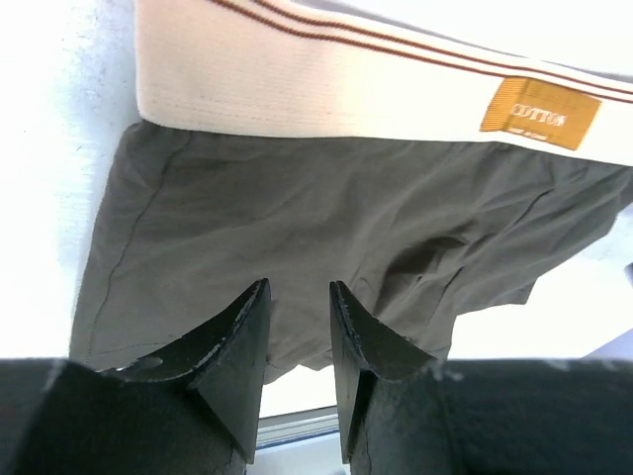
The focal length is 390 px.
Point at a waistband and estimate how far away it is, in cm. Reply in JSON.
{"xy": [326, 88], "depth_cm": 13.8}
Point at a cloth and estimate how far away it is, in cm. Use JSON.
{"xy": [326, 218], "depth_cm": 18.7}
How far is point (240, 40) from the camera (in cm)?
11.6
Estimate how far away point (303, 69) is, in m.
0.130
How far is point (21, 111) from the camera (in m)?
0.112
